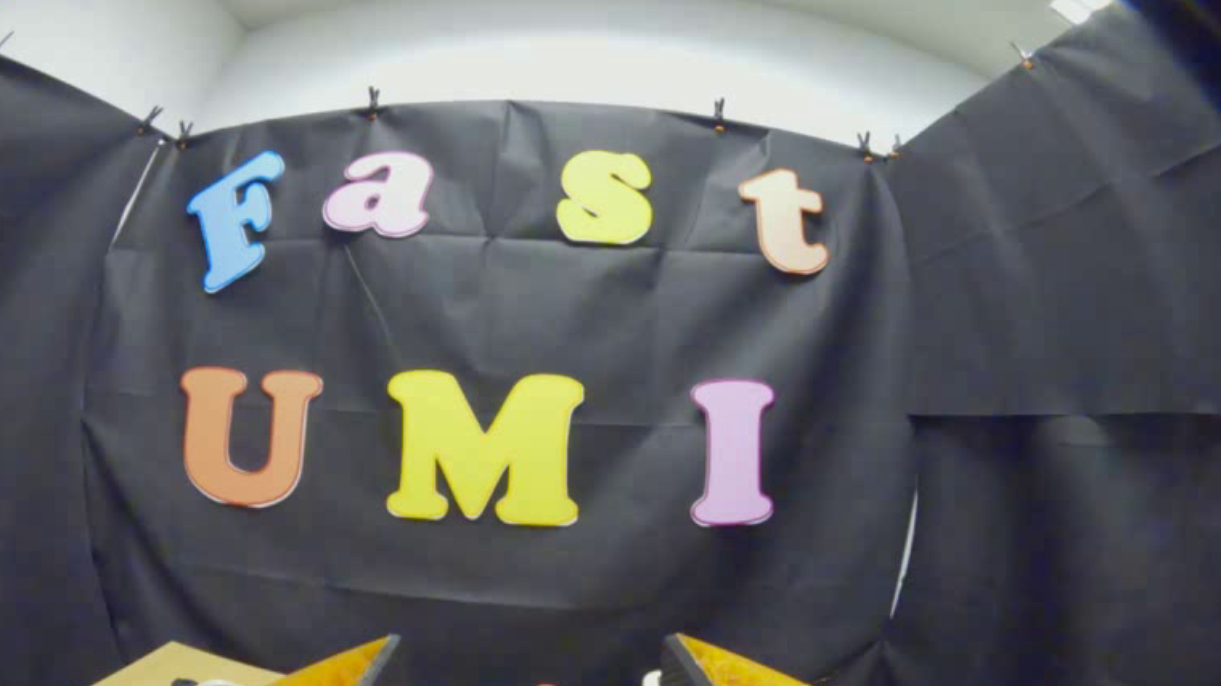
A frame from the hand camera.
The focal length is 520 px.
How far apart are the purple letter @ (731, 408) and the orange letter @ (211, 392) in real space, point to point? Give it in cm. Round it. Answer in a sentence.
As the crow flies, the purple letter @ (731, 408) to the orange letter @ (211, 392) is 104 centimeters.
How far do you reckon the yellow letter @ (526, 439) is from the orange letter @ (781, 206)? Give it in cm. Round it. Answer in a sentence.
The yellow letter @ (526, 439) and the orange letter @ (781, 206) sit about 80 centimeters from each other.
